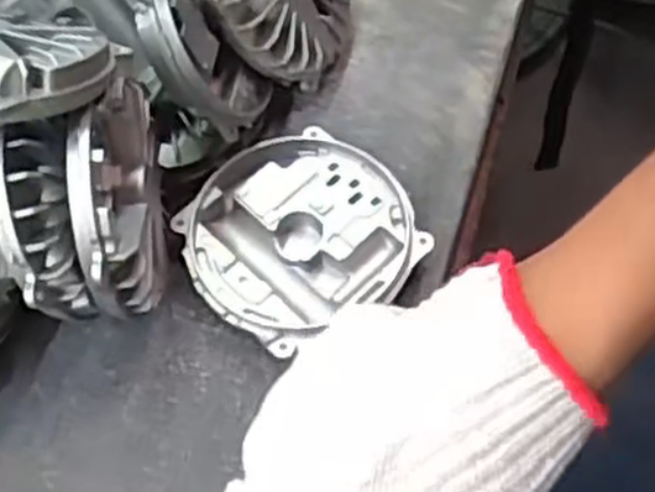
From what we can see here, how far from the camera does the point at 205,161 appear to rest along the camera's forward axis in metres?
0.499

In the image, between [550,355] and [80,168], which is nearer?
[550,355]

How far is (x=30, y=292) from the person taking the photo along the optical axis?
386 millimetres

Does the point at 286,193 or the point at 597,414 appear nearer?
the point at 597,414

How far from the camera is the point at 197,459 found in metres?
0.432

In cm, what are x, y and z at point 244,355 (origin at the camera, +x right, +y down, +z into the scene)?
(-4.0, 5.1, 46.0)

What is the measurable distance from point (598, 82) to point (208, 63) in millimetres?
1222

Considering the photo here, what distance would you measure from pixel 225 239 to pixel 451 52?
17.8cm

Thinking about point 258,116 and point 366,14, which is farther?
point 366,14

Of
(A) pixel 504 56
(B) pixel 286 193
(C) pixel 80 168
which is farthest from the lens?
(A) pixel 504 56

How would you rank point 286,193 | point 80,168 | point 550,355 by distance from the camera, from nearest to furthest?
point 550,355 → point 80,168 → point 286,193

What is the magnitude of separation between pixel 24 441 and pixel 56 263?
0.097 m

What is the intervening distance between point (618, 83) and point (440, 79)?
44.48 inches

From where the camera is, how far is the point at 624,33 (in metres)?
1.476

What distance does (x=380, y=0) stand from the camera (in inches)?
22.33

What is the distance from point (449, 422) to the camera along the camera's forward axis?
0.308 meters

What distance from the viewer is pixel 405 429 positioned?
0.311m

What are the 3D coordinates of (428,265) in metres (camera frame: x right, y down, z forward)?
(0.049, 0.008, 0.473)

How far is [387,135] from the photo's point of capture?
0.515 m

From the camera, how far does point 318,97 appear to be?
527 mm

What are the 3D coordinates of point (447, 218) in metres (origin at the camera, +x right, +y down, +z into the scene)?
(0.061, -0.015, 0.489)

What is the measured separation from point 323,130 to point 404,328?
0.183 m

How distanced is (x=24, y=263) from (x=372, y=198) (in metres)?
0.176
